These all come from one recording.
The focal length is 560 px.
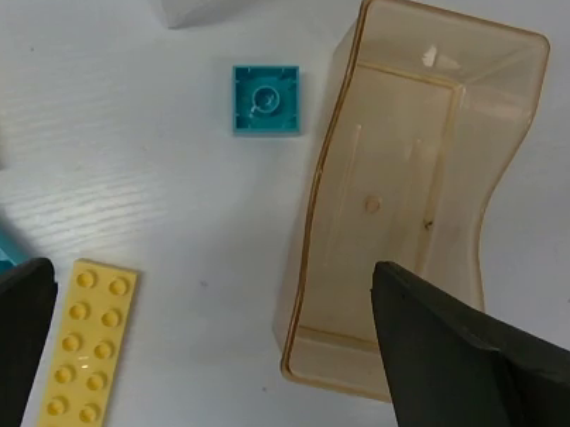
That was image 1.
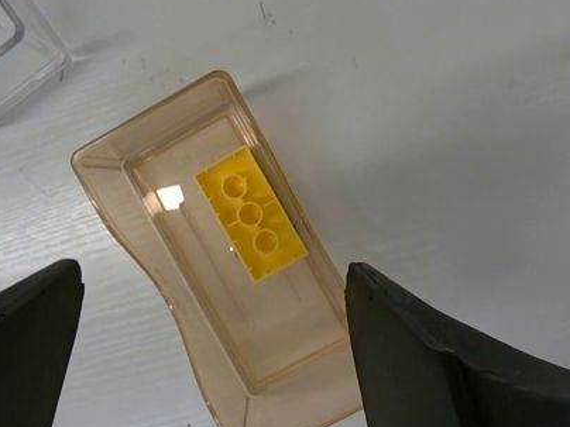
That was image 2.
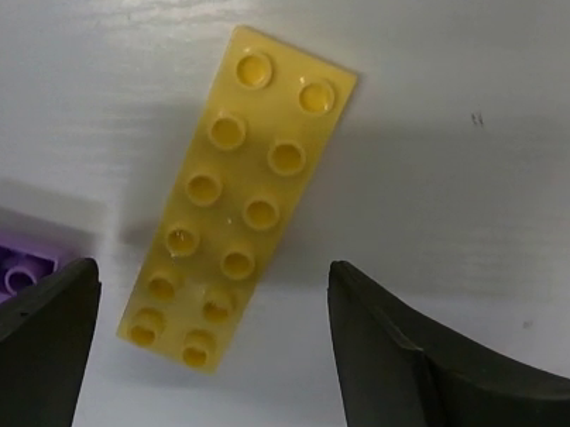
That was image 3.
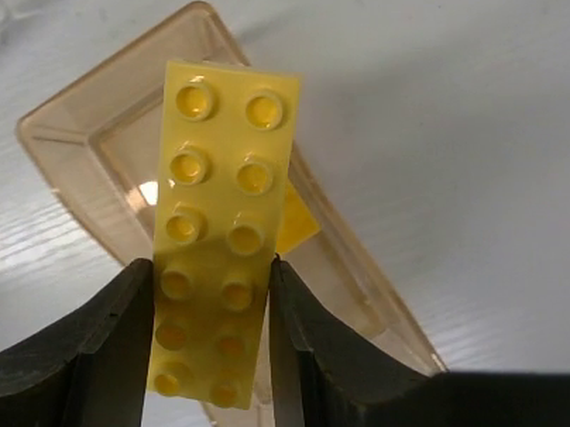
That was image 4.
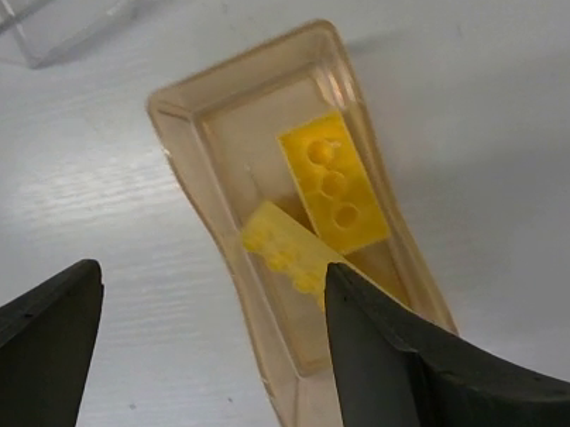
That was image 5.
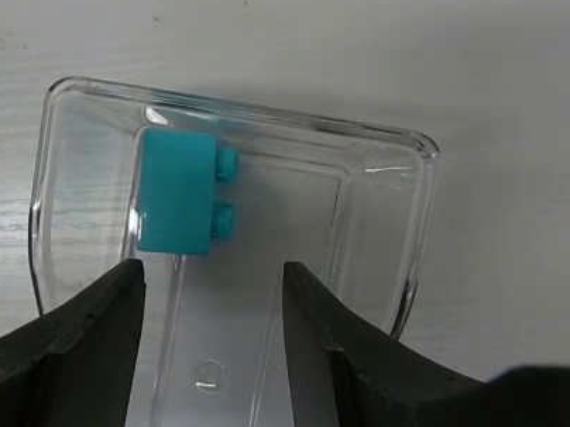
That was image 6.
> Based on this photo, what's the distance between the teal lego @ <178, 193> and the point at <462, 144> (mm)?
89 millimetres.
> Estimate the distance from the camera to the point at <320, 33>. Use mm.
170 millimetres.
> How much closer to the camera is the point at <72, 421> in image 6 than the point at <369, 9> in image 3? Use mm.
50 millimetres.
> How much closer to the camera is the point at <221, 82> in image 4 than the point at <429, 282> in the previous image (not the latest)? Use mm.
160 millimetres.
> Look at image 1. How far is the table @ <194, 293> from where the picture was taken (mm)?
279 millimetres.
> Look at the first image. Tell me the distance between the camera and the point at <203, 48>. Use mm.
278 millimetres.
